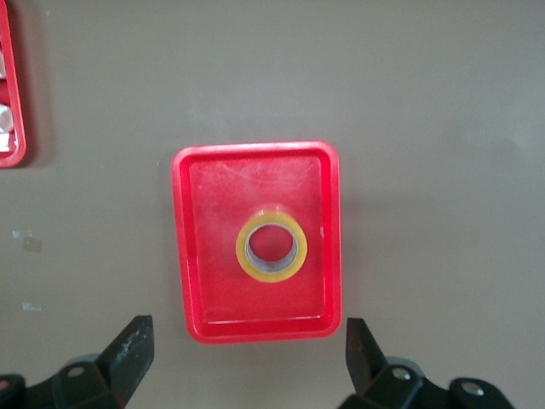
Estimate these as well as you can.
How big is the gap between the gripper tips and the plain red tray @ <224, 183>? Give it in centimeters.
=> 41.0 cm
Does the tape @ <266, 272> lie closer than 50 cm to the tips of the claw? True or false?
=> true
